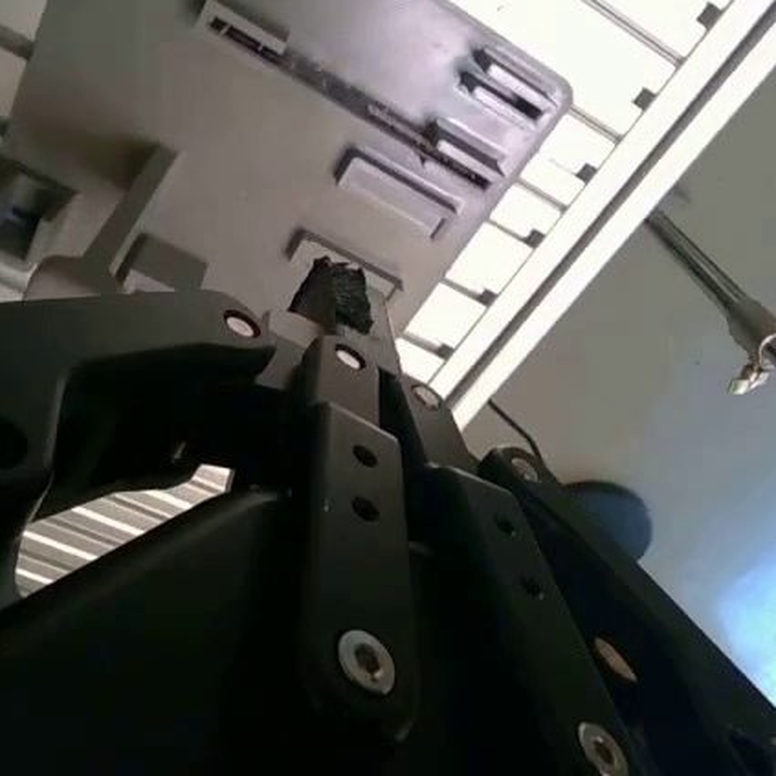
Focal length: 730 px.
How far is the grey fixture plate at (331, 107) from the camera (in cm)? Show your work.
Real size ≈ 22.7 cm
Edge pixels: (33, 56), (532, 151)
Size in the image = sqrt((532 - 33)^2 + (151 - 56)^2) = 508 px
Distance = focal length * real size / size in the image = 730 * 22.7 / 508 = 32.6 cm
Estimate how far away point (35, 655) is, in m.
0.057
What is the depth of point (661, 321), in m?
1.320
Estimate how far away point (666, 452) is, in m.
1.488
